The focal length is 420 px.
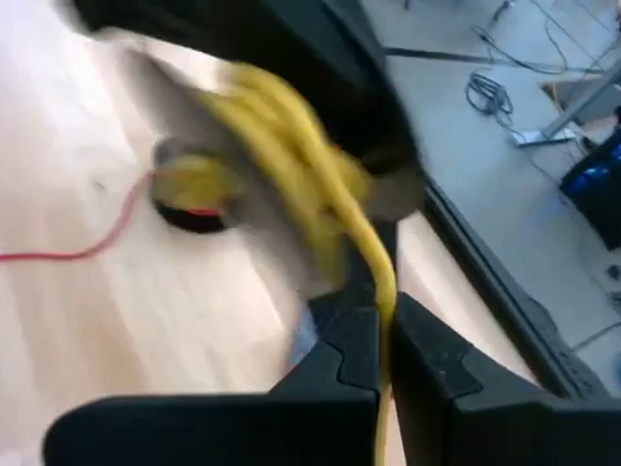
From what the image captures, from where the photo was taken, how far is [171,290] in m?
0.264

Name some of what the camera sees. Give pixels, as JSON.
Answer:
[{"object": "yellow cord", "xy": [381, 297]}]

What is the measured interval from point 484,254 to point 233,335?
233 millimetres

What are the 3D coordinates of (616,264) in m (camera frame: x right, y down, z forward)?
(1.504, 0.156, 1.936)

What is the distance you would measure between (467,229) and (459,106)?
2063 millimetres

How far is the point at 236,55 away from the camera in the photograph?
0.303ft

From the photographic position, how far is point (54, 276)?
9.60 inches

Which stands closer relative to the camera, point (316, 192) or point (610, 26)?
point (316, 192)

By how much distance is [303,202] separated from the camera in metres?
0.094

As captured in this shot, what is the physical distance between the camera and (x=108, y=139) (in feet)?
1.013

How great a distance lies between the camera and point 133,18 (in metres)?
0.107

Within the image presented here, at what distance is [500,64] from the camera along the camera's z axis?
2.800 m

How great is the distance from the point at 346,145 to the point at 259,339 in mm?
195

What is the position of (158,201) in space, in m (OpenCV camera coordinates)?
(-0.102, -0.021, 0.293)

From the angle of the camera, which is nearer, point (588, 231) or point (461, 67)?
point (588, 231)

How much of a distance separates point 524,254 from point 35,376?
182.2 centimetres

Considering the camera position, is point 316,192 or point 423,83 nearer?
point 316,192

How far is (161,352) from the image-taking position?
0.791 feet
